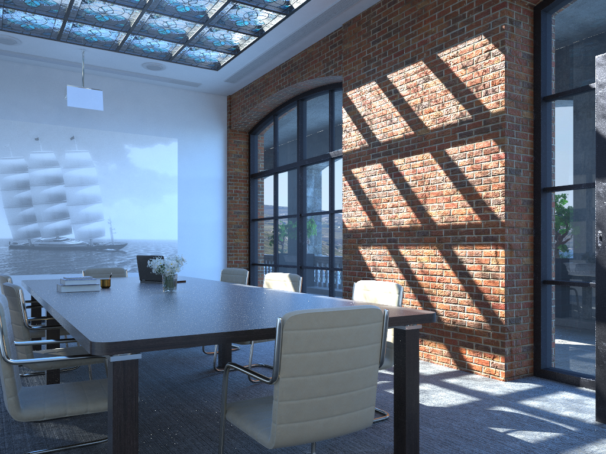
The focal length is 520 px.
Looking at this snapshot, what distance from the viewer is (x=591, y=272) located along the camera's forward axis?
173 inches

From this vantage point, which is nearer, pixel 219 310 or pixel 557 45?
pixel 219 310

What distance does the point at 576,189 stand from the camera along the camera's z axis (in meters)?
4.51

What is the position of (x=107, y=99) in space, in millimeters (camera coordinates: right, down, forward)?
(-3243, -2462, 8696)

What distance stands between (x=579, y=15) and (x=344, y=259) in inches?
139

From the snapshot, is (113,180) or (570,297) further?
(113,180)

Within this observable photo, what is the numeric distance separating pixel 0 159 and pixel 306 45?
4.87m

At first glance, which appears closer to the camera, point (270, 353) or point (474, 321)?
point (474, 321)

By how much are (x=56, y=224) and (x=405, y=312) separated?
7.04 metres

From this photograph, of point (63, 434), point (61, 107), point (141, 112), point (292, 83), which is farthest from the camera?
point (141, 112)

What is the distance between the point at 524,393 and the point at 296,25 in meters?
5.05

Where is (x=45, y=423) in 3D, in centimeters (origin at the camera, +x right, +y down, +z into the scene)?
(-171, 117, 348)

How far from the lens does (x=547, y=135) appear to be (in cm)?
474

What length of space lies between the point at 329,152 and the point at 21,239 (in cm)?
489

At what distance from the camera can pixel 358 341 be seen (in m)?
2.21

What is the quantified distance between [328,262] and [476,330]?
10.6ft

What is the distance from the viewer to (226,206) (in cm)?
980

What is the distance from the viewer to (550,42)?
4713 millimetres

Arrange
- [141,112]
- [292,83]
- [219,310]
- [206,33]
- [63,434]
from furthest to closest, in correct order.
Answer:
[141,112], [292,83], [206,33], [63,434], [219,310]

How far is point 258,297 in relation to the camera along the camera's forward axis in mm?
3765

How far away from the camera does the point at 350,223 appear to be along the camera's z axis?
21.3 feet

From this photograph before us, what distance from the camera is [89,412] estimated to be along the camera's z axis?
8.55ft

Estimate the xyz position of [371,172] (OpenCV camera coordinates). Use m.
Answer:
(0.80, -0.89, 6.14)
